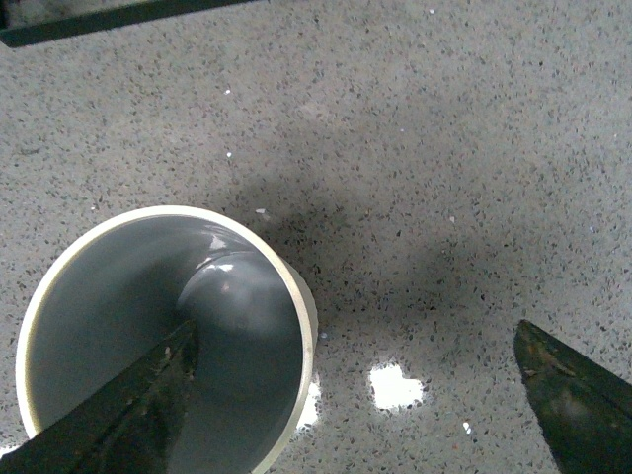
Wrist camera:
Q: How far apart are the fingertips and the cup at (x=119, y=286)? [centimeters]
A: 8.5 centimeters
